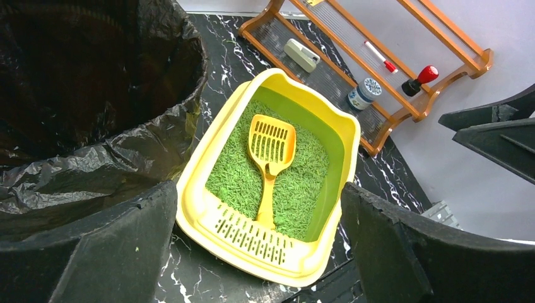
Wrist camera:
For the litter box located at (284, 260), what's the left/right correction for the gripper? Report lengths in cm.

Right by 3.6 cm

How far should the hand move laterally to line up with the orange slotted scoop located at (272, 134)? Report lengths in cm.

Right by 2.3 cm

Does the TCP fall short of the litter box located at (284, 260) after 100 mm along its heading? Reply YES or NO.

NO

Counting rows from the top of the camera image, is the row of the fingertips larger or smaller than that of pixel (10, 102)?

Larger

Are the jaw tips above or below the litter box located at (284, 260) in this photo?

Above

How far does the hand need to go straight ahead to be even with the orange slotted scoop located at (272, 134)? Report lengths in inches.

About 12.9 in

